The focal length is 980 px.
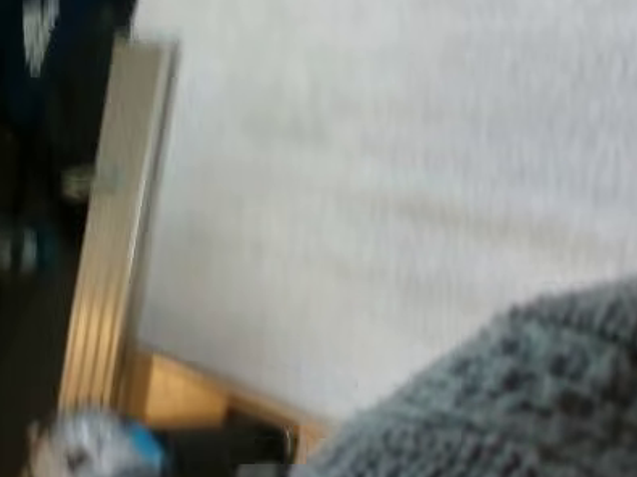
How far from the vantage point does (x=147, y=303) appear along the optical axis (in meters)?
0.806

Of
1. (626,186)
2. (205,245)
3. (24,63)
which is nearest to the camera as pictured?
(626,186)

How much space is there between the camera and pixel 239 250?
72.3cm

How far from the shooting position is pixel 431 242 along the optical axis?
0.585 meters

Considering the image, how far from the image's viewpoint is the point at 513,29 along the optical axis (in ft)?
1.825

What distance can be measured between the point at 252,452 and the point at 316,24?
296mm

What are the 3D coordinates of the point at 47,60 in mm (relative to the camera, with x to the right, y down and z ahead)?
(-383, -252, 1383)

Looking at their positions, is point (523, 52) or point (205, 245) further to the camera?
point (205, 245)

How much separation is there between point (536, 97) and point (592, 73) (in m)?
0.035

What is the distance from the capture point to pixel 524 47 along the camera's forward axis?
0.549 m

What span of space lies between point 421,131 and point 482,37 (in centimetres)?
6.5

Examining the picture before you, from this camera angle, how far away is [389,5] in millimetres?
634

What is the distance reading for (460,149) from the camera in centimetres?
57.6

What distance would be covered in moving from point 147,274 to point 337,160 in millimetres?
236

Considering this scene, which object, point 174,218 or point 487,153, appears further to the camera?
point 174,218

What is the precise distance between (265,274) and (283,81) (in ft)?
0.459

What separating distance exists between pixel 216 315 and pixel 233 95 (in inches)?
6.62

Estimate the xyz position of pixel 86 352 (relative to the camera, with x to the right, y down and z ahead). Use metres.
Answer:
(-0.205, 0.100, 0.855)

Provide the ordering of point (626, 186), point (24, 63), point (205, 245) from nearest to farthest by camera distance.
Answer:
1. point (626, 186)
2. point (205, 245)
3. point (24, 63)

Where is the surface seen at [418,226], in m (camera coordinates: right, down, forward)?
(0.060, -0.007, 0.594)

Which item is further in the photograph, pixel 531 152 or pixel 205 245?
pixel 205 245

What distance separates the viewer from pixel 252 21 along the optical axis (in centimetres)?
74.4

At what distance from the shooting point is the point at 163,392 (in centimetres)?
77.9
